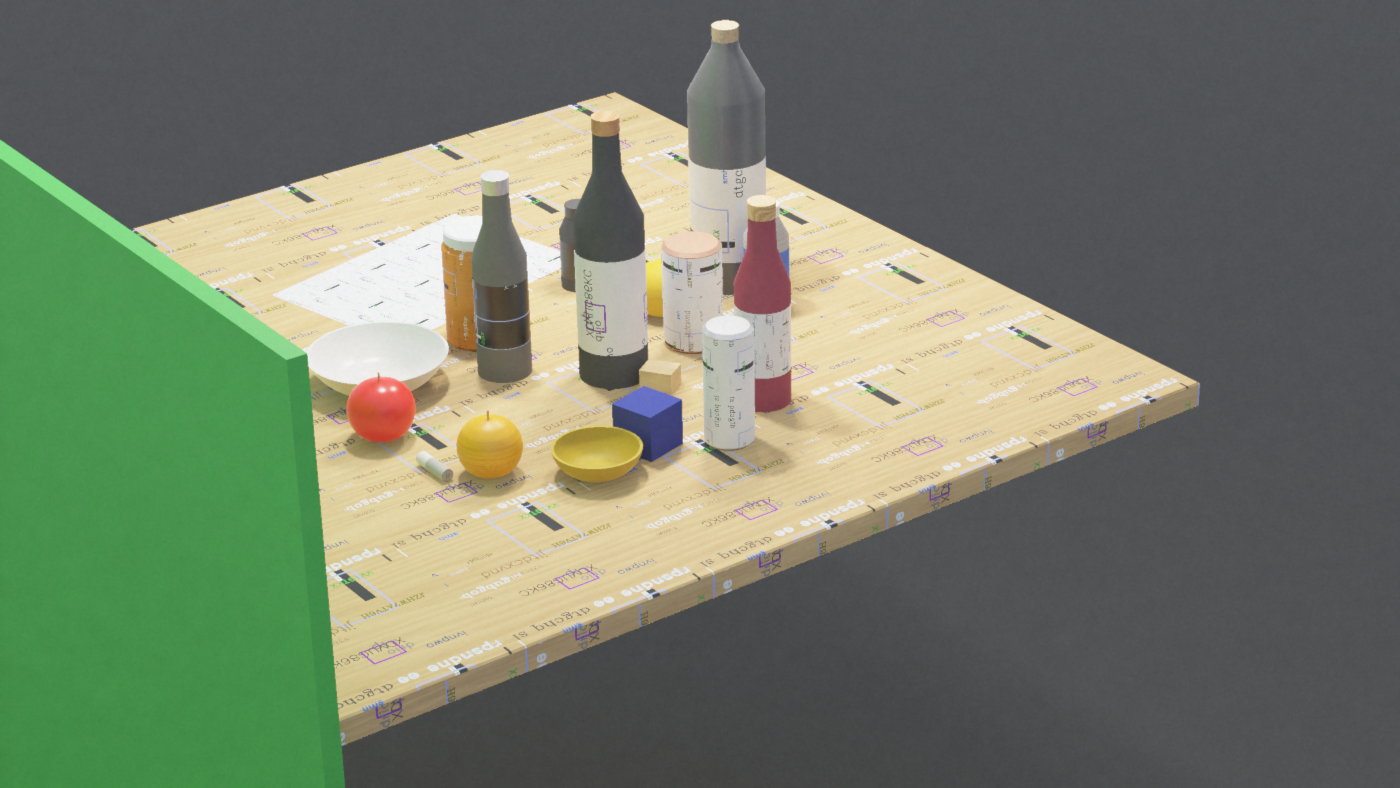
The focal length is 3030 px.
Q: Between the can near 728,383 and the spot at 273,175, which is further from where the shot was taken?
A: spot at 273,175
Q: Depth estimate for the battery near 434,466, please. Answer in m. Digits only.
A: 3.1
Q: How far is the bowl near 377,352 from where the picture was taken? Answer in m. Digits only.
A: 3.3
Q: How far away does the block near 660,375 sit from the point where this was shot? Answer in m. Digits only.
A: 3.3
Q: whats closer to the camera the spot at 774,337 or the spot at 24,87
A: spot at 774,337
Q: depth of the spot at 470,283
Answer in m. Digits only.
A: 3.3
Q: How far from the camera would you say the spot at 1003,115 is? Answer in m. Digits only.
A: 6.1
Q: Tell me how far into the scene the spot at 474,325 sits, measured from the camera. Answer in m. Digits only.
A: 3.3
